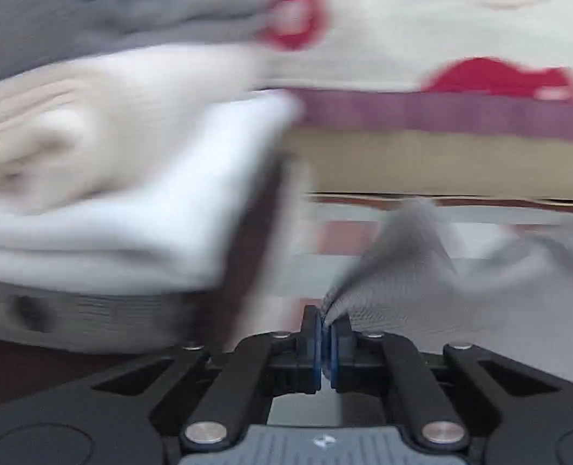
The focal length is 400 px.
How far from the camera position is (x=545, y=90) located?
0.35 metres

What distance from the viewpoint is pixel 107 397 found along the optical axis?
0.07 meters

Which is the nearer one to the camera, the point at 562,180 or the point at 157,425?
the point at 157,425

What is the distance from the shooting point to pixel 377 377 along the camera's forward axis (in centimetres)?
9.6

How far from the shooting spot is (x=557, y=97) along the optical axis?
0.35 metres

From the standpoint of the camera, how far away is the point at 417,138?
40.8 cm

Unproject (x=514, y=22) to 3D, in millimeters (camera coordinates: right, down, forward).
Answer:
(229, -217, 324)

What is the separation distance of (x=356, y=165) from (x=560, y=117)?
24.5 cm

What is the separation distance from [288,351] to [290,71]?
34.8 cm

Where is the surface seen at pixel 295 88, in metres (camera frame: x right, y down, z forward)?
(0.007, -0.149, 0.402)

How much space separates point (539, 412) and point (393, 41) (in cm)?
38.1

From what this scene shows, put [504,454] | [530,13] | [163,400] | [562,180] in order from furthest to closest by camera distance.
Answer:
[562,180] → [530,13] → [163,400] → [504,454]

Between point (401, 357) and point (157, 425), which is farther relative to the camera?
point (401, 357)

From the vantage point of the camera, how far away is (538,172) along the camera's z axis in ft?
1.31

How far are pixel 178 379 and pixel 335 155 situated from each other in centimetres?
38.0

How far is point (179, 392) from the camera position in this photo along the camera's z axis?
7.9cm

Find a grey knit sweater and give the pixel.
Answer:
[507, 309]

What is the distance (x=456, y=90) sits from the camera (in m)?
0.37
